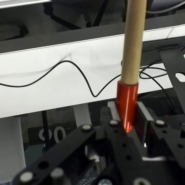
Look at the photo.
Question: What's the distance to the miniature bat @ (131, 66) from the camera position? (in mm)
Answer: 151mm from the camera.

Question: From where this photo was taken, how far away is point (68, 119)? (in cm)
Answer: Approximately 497.3cm.

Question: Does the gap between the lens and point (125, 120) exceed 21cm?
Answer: No.

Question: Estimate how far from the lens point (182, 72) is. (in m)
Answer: That's 0.636m.

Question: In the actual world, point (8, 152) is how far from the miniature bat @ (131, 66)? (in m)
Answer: Looks like 1.497m.

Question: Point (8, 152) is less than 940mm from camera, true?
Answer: No.

